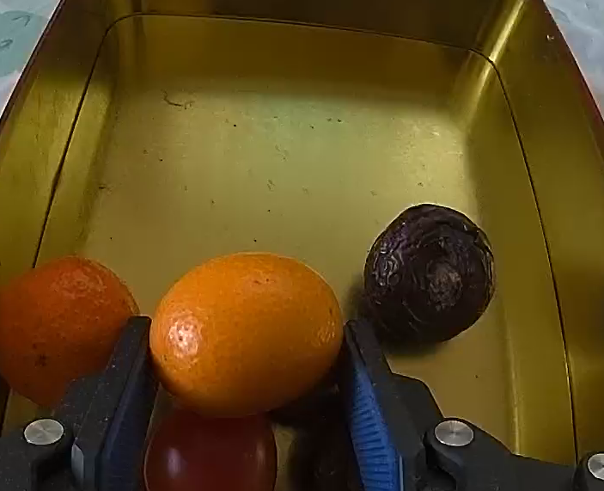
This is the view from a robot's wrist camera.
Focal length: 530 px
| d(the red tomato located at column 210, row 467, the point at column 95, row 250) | 8.2 cm |
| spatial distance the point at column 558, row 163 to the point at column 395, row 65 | 8.0 cm |
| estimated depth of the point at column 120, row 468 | 7.4 cm |
